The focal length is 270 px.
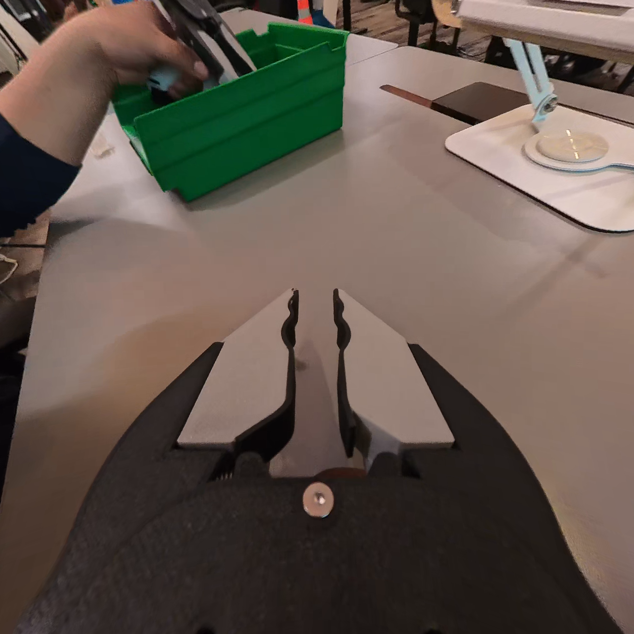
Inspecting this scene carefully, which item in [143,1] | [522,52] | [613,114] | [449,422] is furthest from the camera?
[613,114]

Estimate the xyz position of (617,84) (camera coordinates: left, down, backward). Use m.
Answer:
(-1.933, -1.498, -1.711)

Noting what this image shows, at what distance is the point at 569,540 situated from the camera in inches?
5.20

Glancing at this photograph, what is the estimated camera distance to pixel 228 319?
0.791 ft

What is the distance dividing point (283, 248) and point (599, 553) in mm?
297

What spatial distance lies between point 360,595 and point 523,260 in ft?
0.89

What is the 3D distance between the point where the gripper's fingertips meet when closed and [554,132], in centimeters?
37.0

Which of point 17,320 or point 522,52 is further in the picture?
point 17,320

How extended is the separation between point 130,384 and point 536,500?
258 mm

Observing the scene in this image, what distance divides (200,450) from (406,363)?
0.06 m

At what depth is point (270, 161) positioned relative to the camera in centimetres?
39.0

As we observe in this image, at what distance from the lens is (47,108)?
0.27 metres

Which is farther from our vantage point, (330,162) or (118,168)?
(118,168)

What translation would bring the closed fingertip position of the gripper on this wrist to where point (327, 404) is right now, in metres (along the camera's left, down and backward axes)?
(-0.008, 0.076, -0.034)

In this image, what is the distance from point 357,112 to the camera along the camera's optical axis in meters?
0.44

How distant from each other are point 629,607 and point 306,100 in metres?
0.50

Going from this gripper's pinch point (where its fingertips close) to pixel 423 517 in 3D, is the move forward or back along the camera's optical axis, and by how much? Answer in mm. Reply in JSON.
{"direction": "back", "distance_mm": 105}

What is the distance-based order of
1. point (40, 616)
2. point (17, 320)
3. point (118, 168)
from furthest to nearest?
point (118, 168), point (17, 320), point (40, 616)

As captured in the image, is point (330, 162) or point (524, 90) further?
point (524, 90)

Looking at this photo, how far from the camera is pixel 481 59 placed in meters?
2.38

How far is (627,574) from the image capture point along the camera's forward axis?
0.404 feet

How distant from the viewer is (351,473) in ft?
0.53

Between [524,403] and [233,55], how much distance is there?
0.49 metres

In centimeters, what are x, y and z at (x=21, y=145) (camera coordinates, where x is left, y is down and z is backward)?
(30.0, -17.4, -27.0)

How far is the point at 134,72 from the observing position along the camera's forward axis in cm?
31.5

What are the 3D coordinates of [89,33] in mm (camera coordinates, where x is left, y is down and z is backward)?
(233, -290, -272)

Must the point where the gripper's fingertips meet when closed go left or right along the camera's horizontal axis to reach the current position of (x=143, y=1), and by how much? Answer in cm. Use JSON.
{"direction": "left", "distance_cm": 18.7}
